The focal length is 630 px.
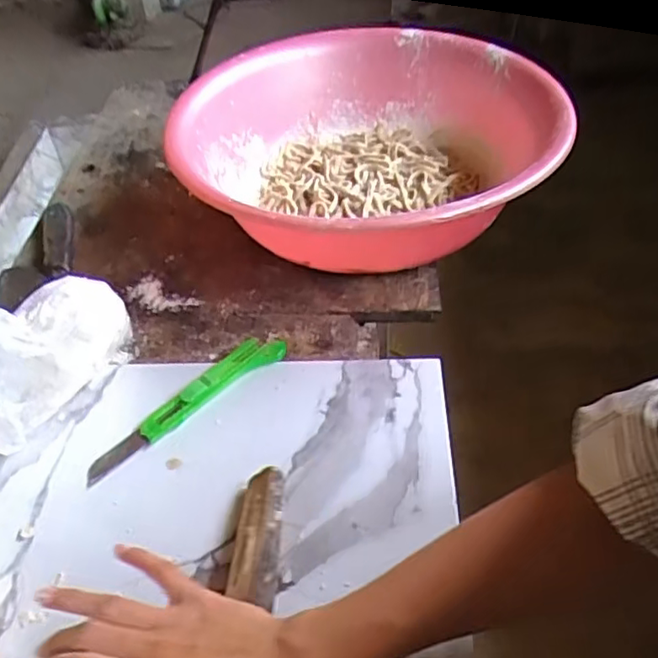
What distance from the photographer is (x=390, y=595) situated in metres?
0.35

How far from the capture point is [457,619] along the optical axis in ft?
1.14

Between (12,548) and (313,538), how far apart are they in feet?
0.72

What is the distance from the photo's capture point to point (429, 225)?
0.54 meters

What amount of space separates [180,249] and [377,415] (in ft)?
1.06

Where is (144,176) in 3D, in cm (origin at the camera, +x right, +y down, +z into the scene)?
(-24.0, -19.8, 82.0)

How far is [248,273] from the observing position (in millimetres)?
659

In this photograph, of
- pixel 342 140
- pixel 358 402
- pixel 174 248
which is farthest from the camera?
pixel 342 140

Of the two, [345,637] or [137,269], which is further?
[137,269]

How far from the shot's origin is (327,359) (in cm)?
57.3

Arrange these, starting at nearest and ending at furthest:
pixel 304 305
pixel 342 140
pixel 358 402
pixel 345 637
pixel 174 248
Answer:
pixel 345 637
pixel 358 402
pixel 304 305
pixel 174 248
pixel 342 140

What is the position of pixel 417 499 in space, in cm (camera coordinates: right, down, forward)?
(6.5, 12.6, 46.6)

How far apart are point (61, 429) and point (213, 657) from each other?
0.26 meters

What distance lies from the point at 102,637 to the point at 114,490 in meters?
0.15

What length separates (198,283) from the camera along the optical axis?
656 mm

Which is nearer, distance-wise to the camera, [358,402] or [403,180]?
[358,402]

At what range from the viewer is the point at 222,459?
1.665 ft

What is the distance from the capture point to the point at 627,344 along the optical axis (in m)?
1.77

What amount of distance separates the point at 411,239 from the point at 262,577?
30.5cm

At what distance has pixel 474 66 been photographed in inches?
29.05

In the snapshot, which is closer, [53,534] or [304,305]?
[53,534]

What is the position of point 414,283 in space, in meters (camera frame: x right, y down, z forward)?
(0.087, -0.047, 0.641)

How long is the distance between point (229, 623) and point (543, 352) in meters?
1.46
